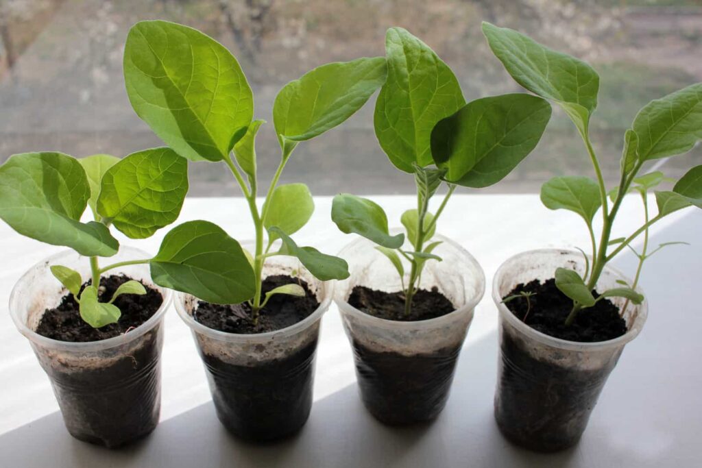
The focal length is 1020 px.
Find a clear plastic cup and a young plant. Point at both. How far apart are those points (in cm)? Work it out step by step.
Clear plastic cup: pixel (95, 367), depth: about 47.6 cm
Young plant: pixel (227, 126), depth: about 45.8 cm
Offset across the image: about 12.8 cm
Depth offset = 47.6 - 45.8 = 1.8 cm
Straight-line distance = sqrt(offset across the image^2 + depth offset^2) = sqrt(12.8^2 + 1.8^2) = 12.9 cm
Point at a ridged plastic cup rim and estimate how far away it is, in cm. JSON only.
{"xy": [86, 344], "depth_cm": 46.5}
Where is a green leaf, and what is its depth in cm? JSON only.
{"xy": [413, 99], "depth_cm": 46.4}
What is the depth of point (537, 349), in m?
0.483
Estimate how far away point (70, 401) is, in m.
0.495
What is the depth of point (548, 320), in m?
0.498
